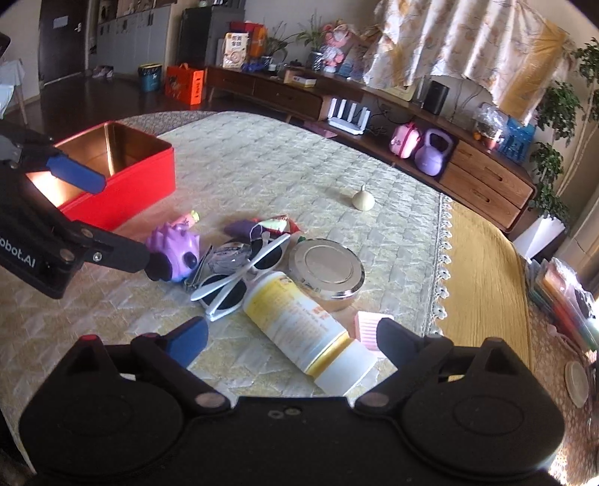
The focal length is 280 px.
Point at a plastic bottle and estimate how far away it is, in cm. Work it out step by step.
Position in the image: (302, 329)
Opposite edges: (285, 355), (325, 311)
Apparent size = sqrt((325 - 285)^2 + (355 - 311)^2) = 59 px
True size: about 4.3 cm
Distance from the camera = focal length * true size / apparent size = 280 * 4.3 / 59 = 20.4 cm
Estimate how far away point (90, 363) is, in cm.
6.8
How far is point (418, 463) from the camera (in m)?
0.037
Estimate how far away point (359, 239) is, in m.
0.342
